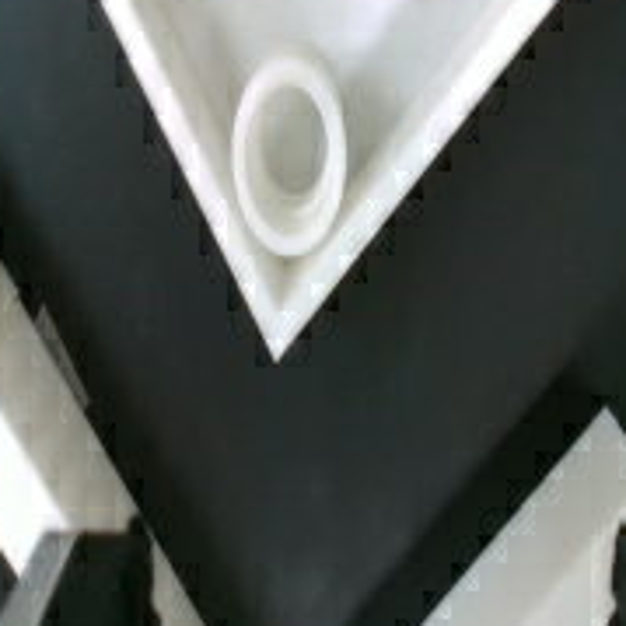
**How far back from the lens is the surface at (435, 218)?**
About 18.4 cm.

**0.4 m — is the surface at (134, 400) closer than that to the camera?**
yes

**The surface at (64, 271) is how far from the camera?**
19.1 cm or so.

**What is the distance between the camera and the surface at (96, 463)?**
Looks like 19.3 cm.

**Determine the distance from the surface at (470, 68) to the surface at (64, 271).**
approx 13.7 cm

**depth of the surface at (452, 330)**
Depth: 19.2 cm.

